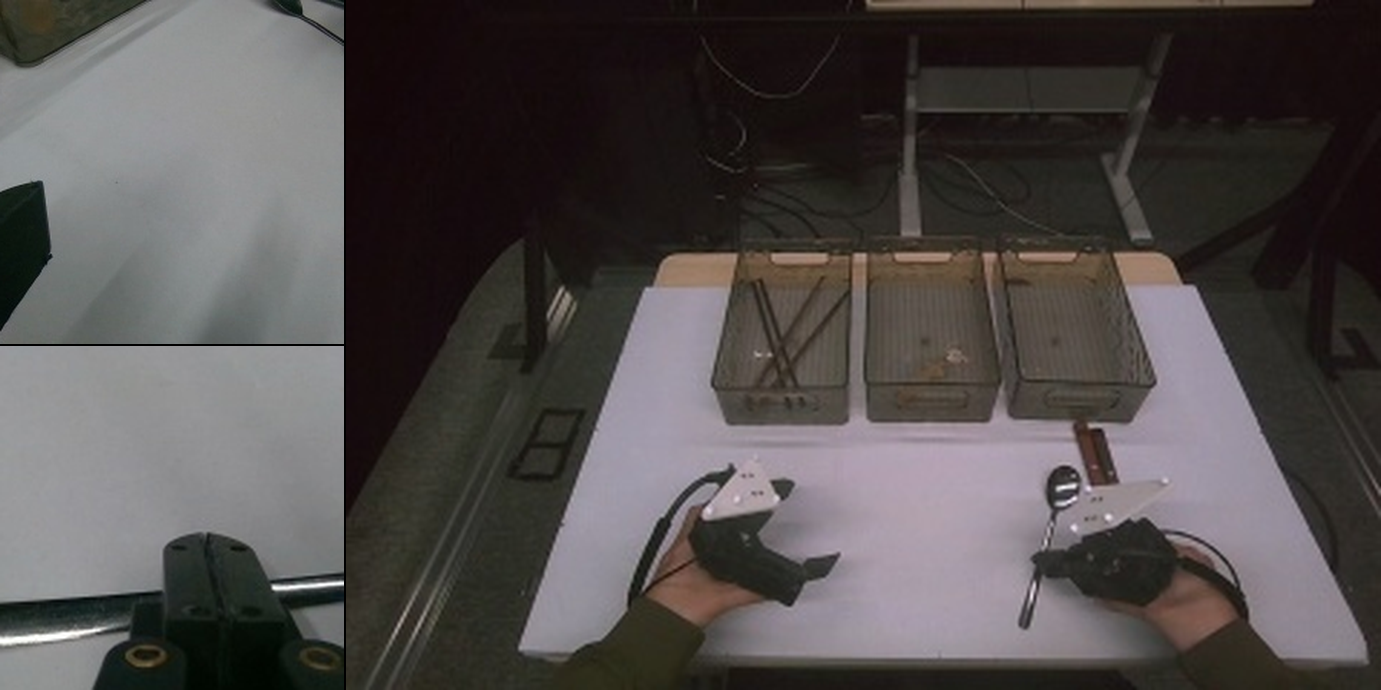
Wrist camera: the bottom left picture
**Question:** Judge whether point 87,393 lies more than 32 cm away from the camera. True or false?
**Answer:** false

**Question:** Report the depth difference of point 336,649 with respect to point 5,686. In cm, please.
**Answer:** -3 cm

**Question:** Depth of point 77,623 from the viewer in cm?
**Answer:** 11 cm

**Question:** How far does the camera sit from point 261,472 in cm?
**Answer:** 12 cm

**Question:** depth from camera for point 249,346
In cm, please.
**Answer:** 14 cm

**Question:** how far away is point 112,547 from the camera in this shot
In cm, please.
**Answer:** 12 cm

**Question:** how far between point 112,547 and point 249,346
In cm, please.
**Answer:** 7 cm

